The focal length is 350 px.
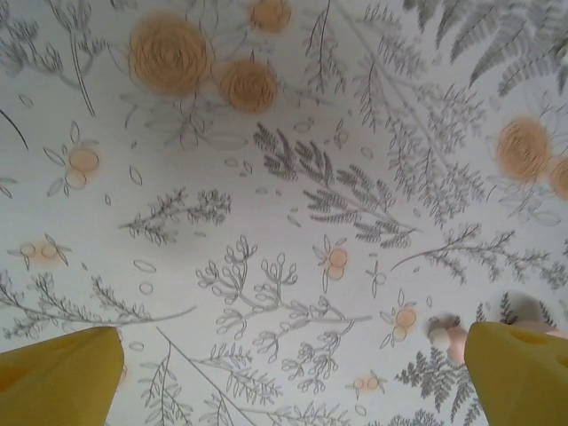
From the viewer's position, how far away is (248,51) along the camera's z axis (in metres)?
0.18

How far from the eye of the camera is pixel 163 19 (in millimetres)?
169

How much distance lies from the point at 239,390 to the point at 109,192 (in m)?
0.12

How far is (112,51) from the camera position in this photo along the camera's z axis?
0.541 feet

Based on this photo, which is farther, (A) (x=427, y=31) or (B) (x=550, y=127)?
(B) (x=550, y=127)

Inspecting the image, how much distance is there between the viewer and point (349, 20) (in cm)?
18.8

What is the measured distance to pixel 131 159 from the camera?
170 mm

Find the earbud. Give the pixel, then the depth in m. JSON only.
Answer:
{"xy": [441, 331], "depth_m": 0.208}

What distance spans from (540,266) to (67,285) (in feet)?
0.92

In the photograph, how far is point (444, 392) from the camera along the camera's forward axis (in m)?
0.22

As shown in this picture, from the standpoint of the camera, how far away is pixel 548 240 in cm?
22.6

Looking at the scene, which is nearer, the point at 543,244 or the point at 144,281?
the point at 144,281

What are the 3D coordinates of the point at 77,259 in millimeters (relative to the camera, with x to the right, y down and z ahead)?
(-102, 23, 168)

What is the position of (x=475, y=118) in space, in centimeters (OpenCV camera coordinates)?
(11.5, -5.8, 20.9)

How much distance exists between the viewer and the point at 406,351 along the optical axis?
0.21 metres

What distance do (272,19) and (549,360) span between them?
0.18m

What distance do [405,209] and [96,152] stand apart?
0.17 metres

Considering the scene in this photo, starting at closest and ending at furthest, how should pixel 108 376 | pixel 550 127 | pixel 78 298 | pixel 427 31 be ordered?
pixel 108 376, pixel 78 298, pixel 427 31, pixel 550 127
